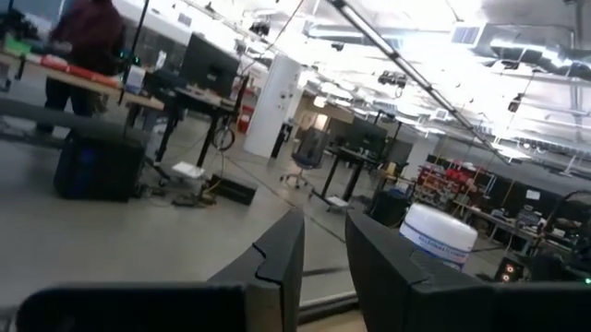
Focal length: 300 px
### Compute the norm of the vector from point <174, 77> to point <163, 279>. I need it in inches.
approximately 71.9 in

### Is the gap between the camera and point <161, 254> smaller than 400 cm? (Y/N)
Y

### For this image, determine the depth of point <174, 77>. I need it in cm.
approximately 273.2 cm

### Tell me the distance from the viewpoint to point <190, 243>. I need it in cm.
approximately 222.9 cm

